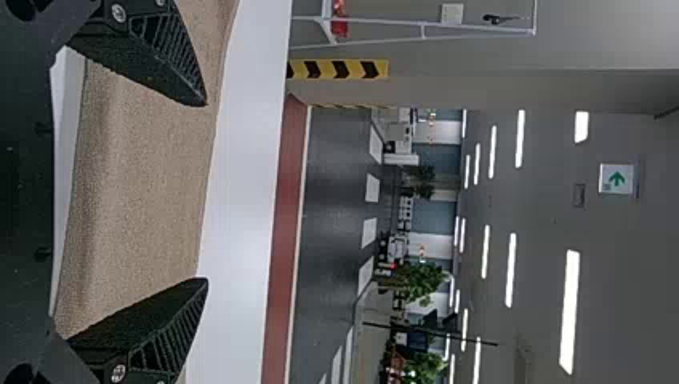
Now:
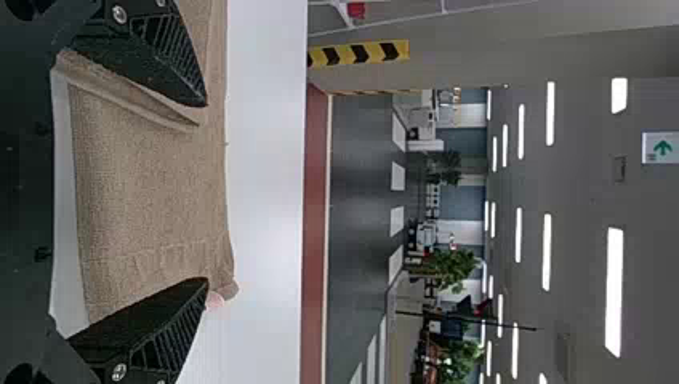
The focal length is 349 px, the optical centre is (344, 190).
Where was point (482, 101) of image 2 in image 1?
[458, 119]
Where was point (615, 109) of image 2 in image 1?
[578, 139]
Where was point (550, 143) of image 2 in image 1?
[518, 165]
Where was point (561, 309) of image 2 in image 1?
[521, 326]
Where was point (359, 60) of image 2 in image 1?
[340, 75]
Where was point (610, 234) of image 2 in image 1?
[569, 256]
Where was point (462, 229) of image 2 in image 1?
[432, 243]
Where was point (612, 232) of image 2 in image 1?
[570, 255]
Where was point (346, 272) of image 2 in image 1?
[315, 282]
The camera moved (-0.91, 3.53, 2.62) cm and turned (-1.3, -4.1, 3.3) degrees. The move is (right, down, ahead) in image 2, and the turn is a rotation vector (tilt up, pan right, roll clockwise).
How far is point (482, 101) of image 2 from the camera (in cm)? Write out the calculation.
Same point in image 1: (458, 119)
Lens distortion: small
Without the rotation = (458, 119) rotated by (1.3, 4.1, -3.3) degrees = (482, 101)
Disparity in x = 482 - 482 = 0 px, too small to triangulate
Depth ~ 876.8 cm
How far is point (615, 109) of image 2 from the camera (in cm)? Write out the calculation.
Same point in image 1: (578, 139)
Lens distortion: small
Without the rotation = (578, 139) rotated by (1.3, 4.1, -3.3) degrees = (613, 113)
Disparity in y = 113 - 109 = 4 px, too small to triangulate
Depth ~ 345.4 cm
